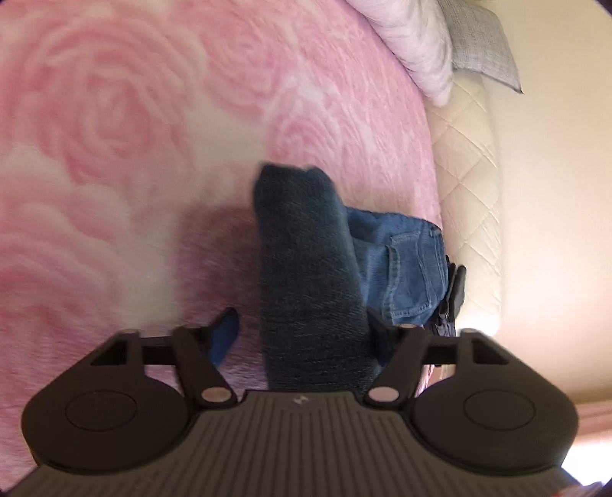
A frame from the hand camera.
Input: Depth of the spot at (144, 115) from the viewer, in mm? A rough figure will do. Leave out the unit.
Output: 130
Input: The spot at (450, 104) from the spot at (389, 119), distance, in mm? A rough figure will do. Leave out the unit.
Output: 548
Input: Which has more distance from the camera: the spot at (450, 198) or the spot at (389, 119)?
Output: spot at (450, 198)
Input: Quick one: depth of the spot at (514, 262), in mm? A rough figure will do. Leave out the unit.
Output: 1051
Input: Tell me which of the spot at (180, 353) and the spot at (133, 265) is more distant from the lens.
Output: spot at (133, 265)
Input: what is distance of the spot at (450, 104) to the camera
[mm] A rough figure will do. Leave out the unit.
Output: 814
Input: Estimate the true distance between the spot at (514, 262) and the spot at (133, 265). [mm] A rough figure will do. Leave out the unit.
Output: 1411
